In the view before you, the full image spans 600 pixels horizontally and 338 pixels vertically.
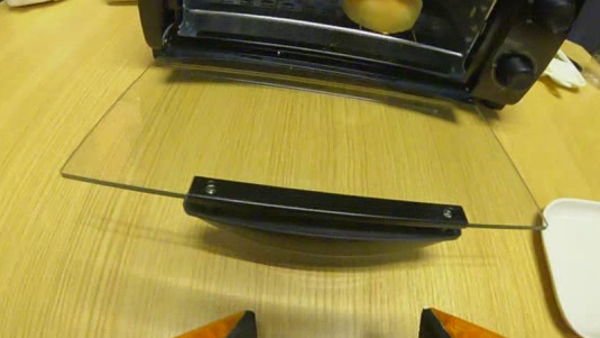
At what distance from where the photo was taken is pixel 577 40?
0.615 metres

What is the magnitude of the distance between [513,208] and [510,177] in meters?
0.033

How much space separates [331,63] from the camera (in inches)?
10.15

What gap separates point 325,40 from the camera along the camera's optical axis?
0.843ft

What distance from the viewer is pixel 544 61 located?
0.703ft

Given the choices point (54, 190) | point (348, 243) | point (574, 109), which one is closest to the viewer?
point (348, 243)

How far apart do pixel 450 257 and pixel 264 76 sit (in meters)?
0.200

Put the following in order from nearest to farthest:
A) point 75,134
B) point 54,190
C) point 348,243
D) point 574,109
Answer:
1. point 348,243
2. point 54,190
3. point 75,134
4. point 574,109

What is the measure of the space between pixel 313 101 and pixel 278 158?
0.068 metres

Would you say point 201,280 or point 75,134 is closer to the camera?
point 201,280

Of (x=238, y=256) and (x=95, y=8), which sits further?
(x=95, y=8)

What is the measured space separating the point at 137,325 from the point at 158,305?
1.6 centimetres

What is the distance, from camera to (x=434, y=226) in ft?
0.508

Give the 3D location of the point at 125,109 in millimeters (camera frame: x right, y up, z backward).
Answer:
(-131, 49, -241)

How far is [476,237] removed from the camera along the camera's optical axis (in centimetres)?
19.3

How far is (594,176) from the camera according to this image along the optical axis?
240 millimetres

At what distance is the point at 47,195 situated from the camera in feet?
0.601

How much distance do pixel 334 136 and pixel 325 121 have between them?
0.054ft

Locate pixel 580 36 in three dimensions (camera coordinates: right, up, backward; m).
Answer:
(0.651, 0.367, -0.603)

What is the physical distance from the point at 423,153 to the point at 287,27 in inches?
5.81

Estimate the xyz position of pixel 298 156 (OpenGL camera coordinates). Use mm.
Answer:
(-1, 9, -223)

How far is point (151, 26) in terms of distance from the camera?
24.2cm

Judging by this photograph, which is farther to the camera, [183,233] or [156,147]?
[156,147]
